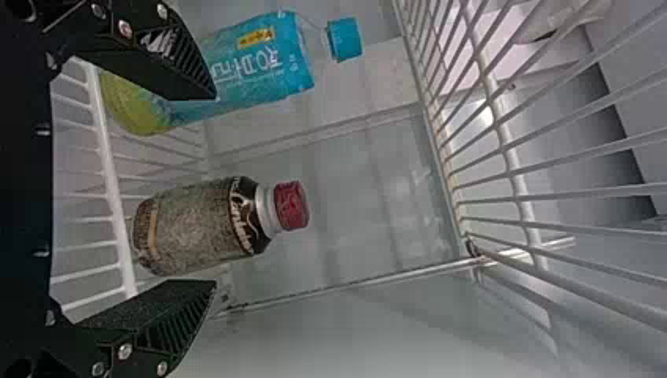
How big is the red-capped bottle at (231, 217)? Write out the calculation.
True span ~ 13.0 cm
Endpoints: (133, 242), (306, 199)
Span in the image = sqrt((306 - 133)**2 + (242 - 199)**2) = 178 px
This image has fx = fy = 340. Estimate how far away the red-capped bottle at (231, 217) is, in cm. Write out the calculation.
Depth = focal length * true span / span in the image = 340 * 13.0 / 178 = 24.8 cm
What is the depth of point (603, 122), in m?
0.387
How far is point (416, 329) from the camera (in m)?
0.208
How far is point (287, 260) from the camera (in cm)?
41.3
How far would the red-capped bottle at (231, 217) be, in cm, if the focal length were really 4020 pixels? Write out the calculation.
Depth = focal length * true span / span in the image = 4020 * 13.0 / 178 = 293.6 cm
